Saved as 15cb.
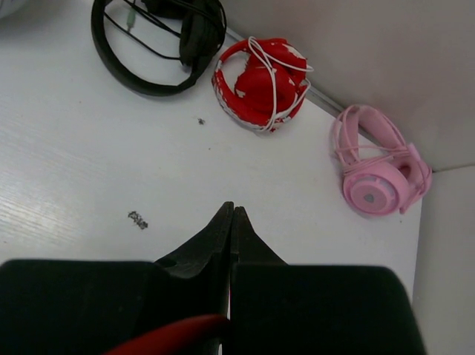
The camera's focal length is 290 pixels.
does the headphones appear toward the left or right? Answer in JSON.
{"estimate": "right"}
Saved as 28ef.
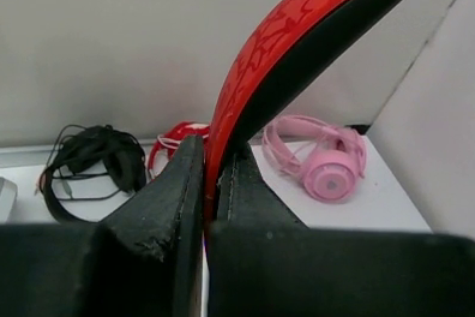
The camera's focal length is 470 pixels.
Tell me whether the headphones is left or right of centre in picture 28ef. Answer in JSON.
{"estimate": "right"}
